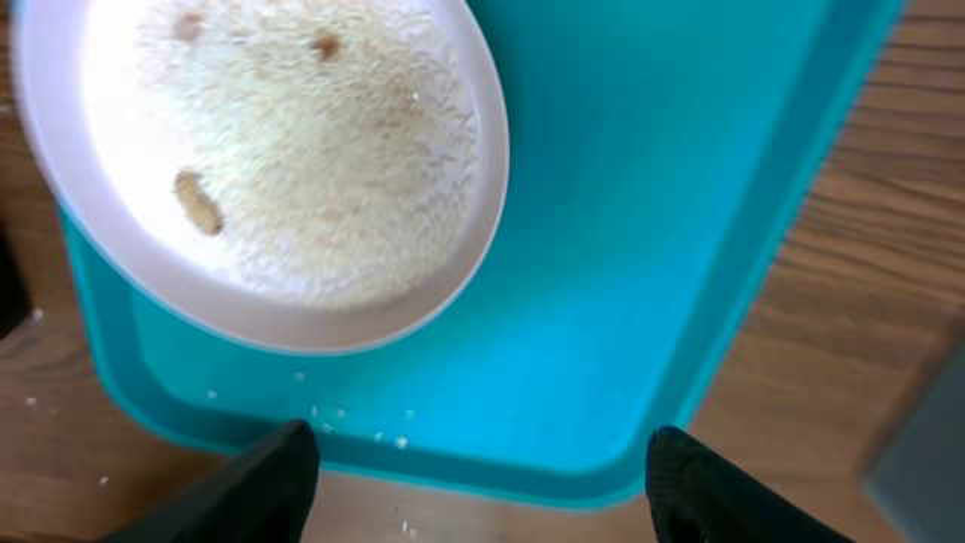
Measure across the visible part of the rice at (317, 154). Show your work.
Actual size ≈ 15.9 cm
Edge pixels: (101, 154), (475, 154)
Size in the image = 475 − 101 = 374 px
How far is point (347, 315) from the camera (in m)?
0.236
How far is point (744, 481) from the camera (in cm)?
7.0
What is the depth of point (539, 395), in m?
0.260
